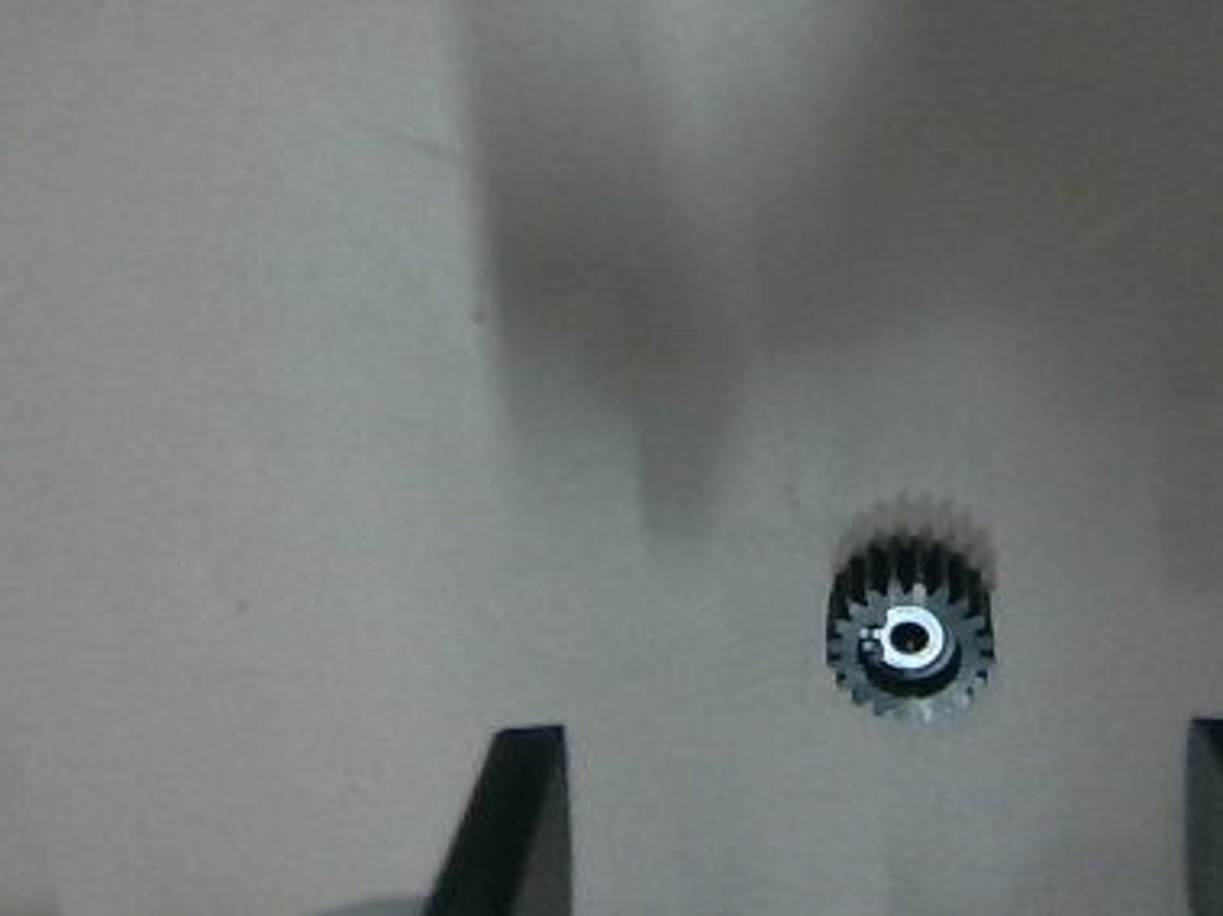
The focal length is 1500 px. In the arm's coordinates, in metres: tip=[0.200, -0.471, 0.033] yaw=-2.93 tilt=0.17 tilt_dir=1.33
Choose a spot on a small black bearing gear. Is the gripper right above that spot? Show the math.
Small black bearing gear: pixel (911, 607)
Where the gripper would land: (874, 628)
Error right in the picture: about 0.005 m
Error up in the picture: about 0.003 m
Picture right, in the arm's axes = (cos(yaw), sin(yaw)) = (cos(-2.93), sin(-2.93)) = (-0.978, -0.210)
Picture up, in the arm's axes = (-sin(yaw), cos(yaw)) = (0.210, -0.978)
Move = error right * picture right + error up * picture up = 0.005 * (-0.978, -0.210) + 0.003 * (0.210, -0.978) = (-0.004, -0.004) m
New position = tip + move = (0.200, -0.471) + (-0.004, -0.004) = (0.196, -0.475) m
Distance to move = sqrt((-0.004)^2 + (-0.004)^2) = 0.006 m
Lined up (within 0.02 m)? 0.006 < 0.02, so yes
